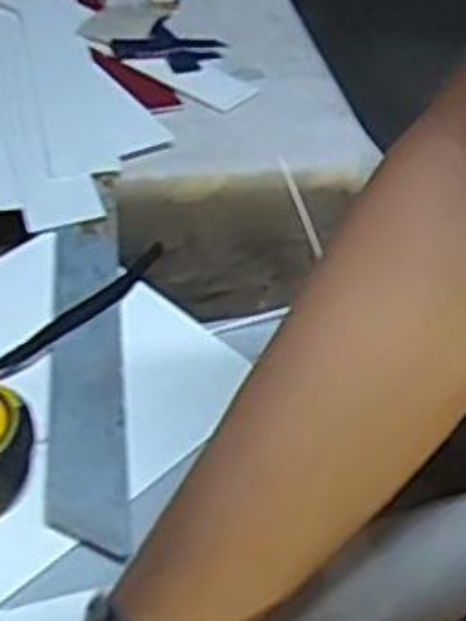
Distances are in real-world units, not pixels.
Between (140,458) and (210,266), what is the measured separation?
0.251 m

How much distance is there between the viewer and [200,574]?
0.356 meters

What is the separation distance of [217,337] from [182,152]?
0.625 ft

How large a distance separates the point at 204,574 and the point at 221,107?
498 millimetres

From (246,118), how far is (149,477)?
346mm

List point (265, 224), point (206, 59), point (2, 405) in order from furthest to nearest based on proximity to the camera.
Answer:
point (206, 59)
point (265, 224)
point (2, 405)

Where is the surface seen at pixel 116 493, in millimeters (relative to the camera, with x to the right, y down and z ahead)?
(-55, 86, 514)

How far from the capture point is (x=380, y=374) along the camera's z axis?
355mm

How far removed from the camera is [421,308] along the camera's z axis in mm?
353

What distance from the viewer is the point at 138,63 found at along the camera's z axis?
0.813 metres

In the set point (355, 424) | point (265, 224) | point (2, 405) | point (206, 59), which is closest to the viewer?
point (355, 424)

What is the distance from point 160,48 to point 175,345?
0.330 meters

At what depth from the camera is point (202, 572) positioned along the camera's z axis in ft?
1.168

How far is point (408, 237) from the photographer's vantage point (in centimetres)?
34.9

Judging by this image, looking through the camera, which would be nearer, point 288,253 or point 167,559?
point 167,559

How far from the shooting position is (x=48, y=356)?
579 mm

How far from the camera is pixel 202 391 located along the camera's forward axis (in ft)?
1.840

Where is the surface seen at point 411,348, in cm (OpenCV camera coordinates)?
(6.2, 1.3, 35.5)

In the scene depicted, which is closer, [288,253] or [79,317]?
[79,317]

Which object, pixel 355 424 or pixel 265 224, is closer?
pixel 355 424

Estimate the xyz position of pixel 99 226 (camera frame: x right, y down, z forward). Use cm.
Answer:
(-8.3, -5.3, 65.0)

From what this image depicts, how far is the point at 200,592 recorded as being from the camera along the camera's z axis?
35.7 centimetres

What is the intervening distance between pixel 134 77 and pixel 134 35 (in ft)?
0.175
